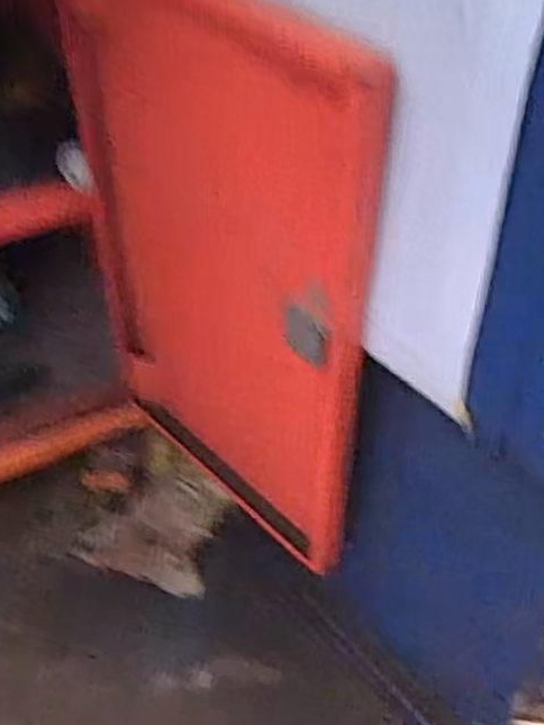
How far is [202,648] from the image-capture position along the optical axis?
910 millimetres

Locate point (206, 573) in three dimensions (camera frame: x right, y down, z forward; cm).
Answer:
(-7.6, 24.8, 96.8)

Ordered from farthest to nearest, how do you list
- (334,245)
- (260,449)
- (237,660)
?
(237,660)
(260,449)
(334,245)

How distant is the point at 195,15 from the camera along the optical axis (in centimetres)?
53.9

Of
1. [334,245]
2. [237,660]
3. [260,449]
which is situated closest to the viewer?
[334,245]

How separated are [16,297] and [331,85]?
60.4 cm

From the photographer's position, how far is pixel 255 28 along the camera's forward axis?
0.503 m

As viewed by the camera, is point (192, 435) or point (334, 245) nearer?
point (334, 245)

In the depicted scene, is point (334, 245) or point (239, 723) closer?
point (334, 245)

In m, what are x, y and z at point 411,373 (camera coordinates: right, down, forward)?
(0.099, 0.008, 0.577)

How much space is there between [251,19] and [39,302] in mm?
577

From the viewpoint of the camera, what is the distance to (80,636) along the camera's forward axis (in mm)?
918

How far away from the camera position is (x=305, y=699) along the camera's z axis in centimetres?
86.1

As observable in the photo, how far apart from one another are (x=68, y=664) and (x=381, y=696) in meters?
0.337

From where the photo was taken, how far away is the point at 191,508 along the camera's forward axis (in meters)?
1.012

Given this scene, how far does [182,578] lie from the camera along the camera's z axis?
0.964 meters

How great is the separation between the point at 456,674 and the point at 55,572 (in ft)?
1.535

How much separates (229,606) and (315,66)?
644mm

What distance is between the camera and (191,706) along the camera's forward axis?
86.2 cm

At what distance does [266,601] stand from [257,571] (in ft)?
0.128

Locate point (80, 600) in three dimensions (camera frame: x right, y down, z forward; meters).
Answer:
(-0.215, 0.271, 0.946)

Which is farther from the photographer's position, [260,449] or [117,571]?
[117,571]

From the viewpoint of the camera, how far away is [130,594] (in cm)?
95.4
